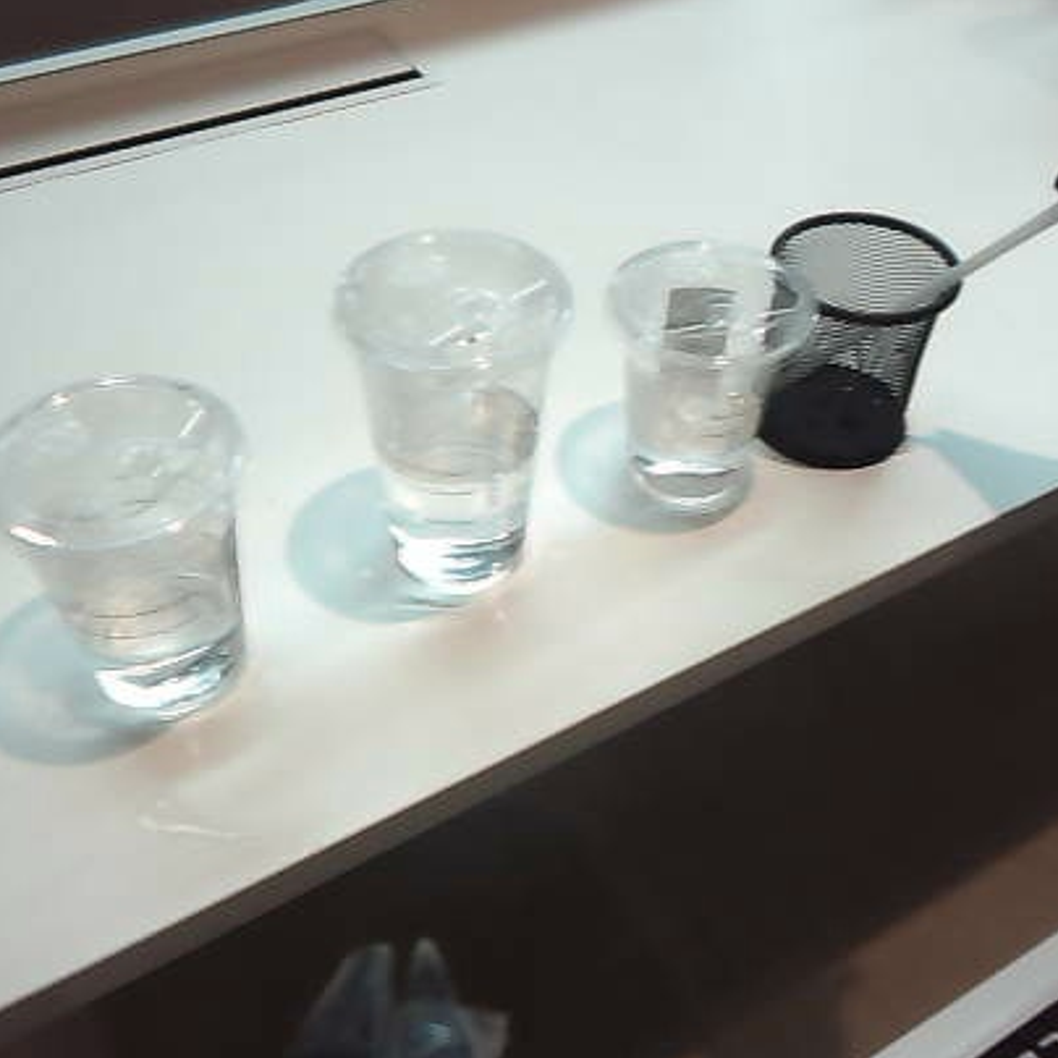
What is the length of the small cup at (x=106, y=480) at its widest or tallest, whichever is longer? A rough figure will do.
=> 14 centimetres
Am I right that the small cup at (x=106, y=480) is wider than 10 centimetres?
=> no
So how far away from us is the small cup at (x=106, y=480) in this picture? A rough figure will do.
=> 44 centimetres
